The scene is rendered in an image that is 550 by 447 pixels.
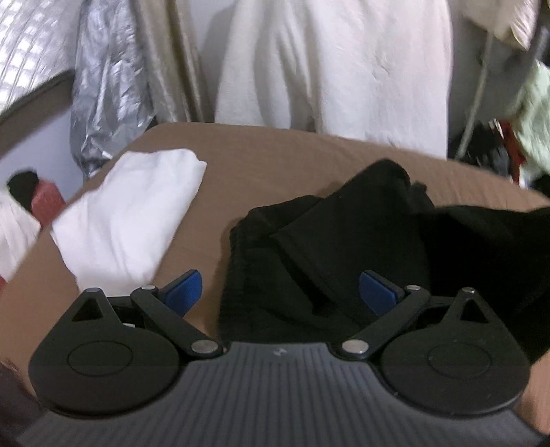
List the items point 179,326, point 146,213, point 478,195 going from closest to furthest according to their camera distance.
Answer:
point 179,326, point 146,213, point 478,195

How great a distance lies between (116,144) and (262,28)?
754mm

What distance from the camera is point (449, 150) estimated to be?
0.914 metres

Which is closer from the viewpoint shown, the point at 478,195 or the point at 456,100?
the point at 478,195

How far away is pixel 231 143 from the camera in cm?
67.0

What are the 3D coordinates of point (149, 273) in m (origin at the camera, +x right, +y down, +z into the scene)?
(-0.202, 0.087, 0.367)

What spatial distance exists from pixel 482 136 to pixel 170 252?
1.178m

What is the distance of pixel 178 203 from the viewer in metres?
0.451

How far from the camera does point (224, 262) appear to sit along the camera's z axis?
41.1 cm

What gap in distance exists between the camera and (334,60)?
673mm

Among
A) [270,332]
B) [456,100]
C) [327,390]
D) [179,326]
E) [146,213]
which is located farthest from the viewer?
[456,100]

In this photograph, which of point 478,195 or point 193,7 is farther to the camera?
point 193,7

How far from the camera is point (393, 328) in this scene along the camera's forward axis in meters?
0.071

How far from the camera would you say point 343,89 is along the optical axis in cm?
71.8

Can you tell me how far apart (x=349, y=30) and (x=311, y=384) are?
0.874 metres

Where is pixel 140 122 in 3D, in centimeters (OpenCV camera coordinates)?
(-62.8, -44.8, 100.6)

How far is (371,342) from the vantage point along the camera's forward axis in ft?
0.215

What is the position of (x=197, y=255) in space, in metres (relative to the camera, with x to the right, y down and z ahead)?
(-0.134, 0.061, 0.419)

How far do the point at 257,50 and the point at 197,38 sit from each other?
57.6cm

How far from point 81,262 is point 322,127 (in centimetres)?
75.6

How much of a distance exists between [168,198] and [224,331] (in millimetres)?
262

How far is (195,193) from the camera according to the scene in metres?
0.506
